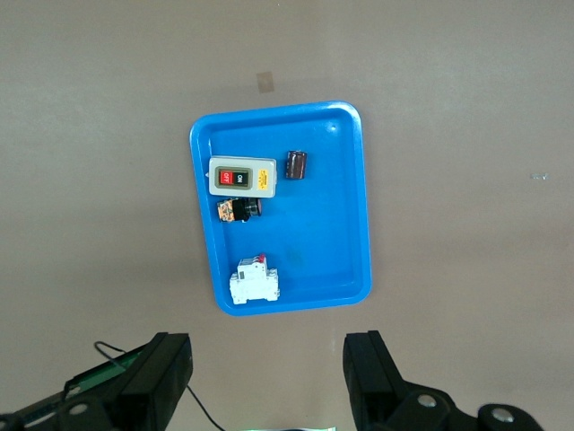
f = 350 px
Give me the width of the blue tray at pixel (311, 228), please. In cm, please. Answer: Around 26.3 centimeters, I'd say.
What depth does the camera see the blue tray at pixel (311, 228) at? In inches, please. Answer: Somewhere near 23.2 inches.
